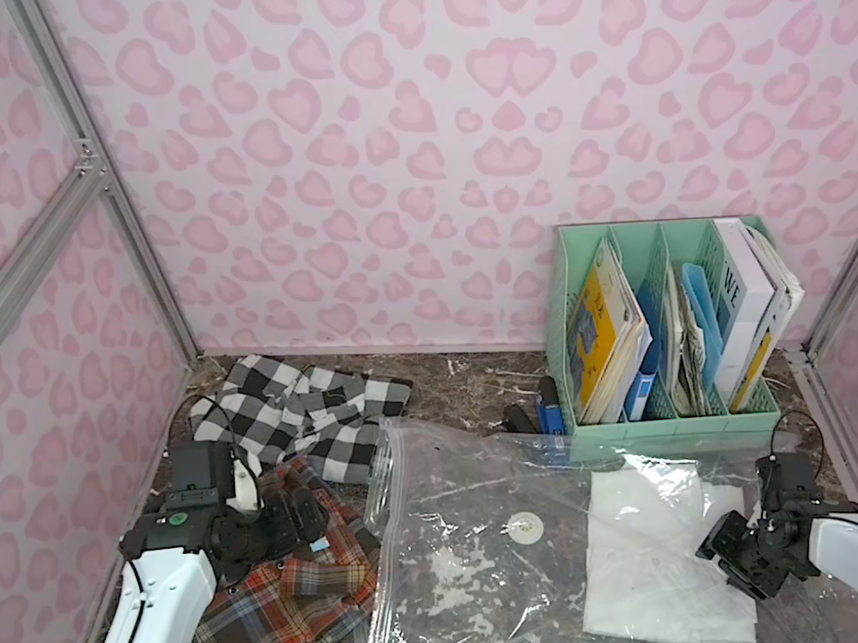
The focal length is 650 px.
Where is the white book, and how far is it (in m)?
(744, 342), 1.011 m
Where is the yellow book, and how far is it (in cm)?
(609, 334), 95.7 cm
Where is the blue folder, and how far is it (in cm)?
(701, 307), 94.6 cm
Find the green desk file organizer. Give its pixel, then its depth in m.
(655, 331), 0.894 m
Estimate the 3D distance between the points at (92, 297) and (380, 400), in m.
0.46
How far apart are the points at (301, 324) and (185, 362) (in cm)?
24.3
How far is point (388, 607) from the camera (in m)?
0.80
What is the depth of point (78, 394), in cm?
94.7
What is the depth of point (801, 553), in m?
0.67
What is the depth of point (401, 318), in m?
1.23
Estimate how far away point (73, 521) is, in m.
0.92
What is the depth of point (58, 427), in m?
0.90
